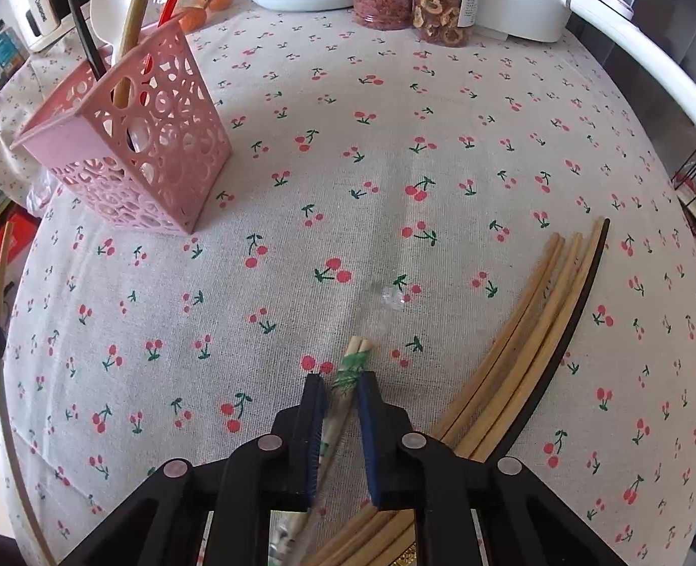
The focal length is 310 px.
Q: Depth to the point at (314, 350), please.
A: 130 millimetres
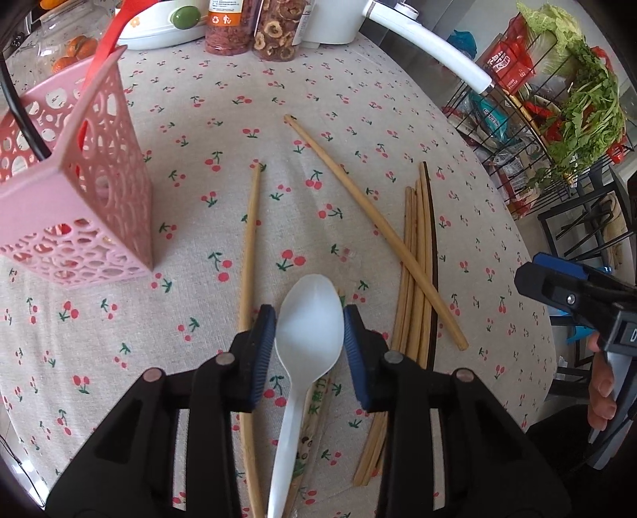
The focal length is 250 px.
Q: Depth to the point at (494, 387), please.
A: 147 millimetres
